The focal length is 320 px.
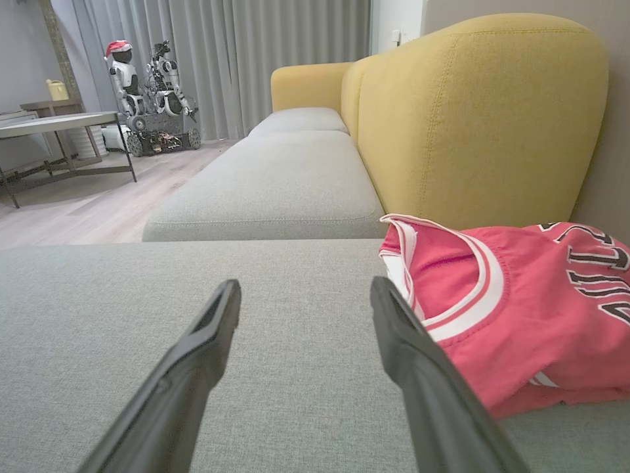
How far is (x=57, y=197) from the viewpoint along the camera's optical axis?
2.04 m

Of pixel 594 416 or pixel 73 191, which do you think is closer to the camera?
pixel 594 416

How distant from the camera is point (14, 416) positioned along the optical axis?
229mm

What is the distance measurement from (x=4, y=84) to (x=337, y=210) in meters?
3.17

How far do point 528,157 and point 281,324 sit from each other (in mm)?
511

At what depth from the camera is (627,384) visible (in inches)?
8.32

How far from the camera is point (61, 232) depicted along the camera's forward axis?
1.53 metres

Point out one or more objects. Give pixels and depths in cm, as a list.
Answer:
- folded red garment (536, 309): 22.1 cm

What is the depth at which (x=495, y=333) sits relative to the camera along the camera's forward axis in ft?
0.67

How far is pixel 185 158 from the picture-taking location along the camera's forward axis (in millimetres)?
2923

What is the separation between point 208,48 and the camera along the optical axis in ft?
11.38

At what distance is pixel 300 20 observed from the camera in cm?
339.3

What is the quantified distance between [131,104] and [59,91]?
2.411 feet

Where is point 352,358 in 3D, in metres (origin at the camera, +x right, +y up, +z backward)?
(0.032, -0.105, -0.273)

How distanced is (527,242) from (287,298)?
0.753 feet

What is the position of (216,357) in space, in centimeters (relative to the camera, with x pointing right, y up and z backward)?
(-2.6, -3.1, -8.1)

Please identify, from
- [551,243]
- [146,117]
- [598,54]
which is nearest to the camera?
[551,243]

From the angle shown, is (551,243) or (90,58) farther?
(90,58)
